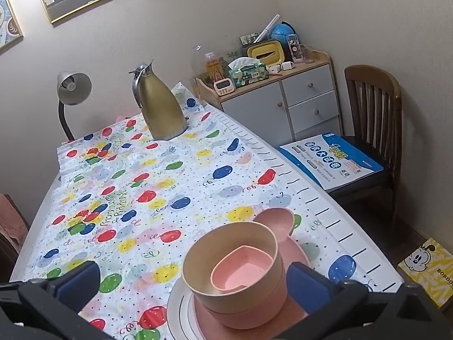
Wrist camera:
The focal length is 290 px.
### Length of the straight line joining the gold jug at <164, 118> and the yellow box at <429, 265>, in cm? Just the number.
115.7

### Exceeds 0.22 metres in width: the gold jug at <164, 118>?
no

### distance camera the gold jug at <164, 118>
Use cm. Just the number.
97.4

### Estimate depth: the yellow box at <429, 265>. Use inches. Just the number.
32.2

